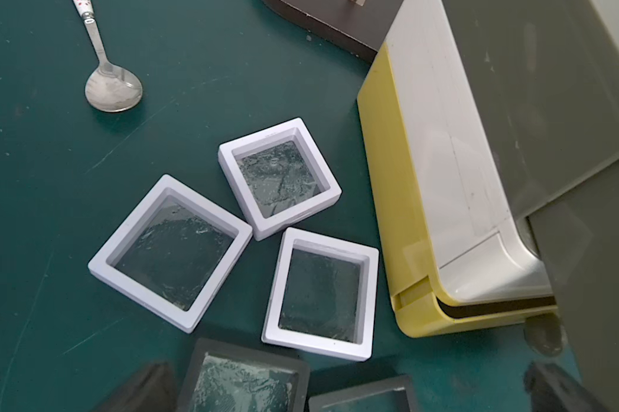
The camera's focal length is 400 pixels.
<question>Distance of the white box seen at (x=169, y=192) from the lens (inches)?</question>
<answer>10.4 in.</answer>
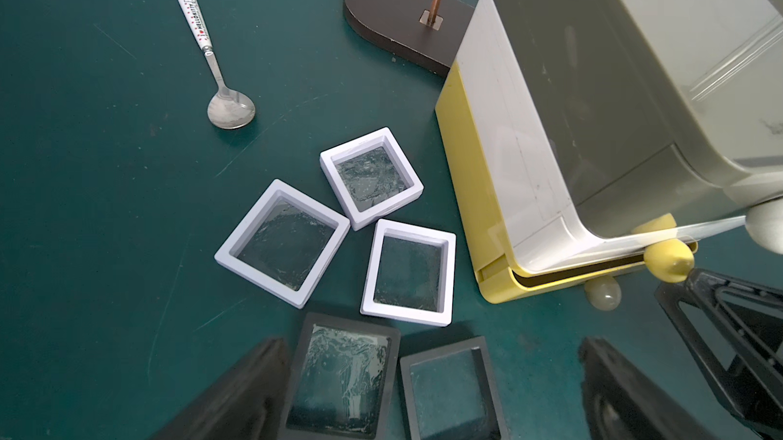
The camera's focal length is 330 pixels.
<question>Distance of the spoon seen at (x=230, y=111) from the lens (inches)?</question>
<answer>11.0 in.</answer>
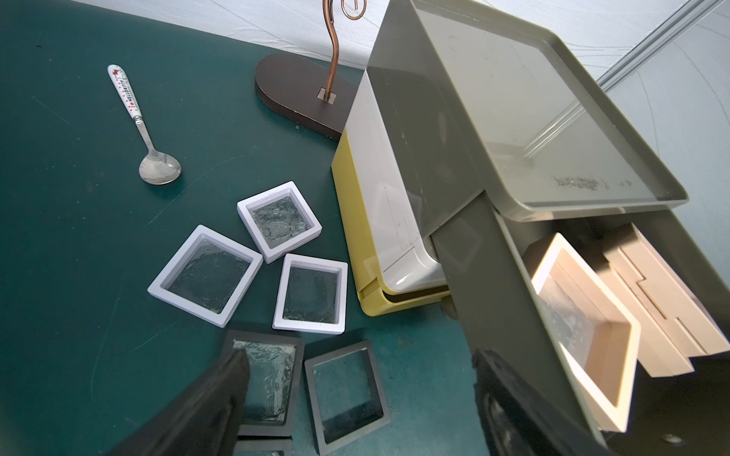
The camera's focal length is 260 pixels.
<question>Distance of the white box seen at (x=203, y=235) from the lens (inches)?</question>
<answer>9.9 in.</answer>
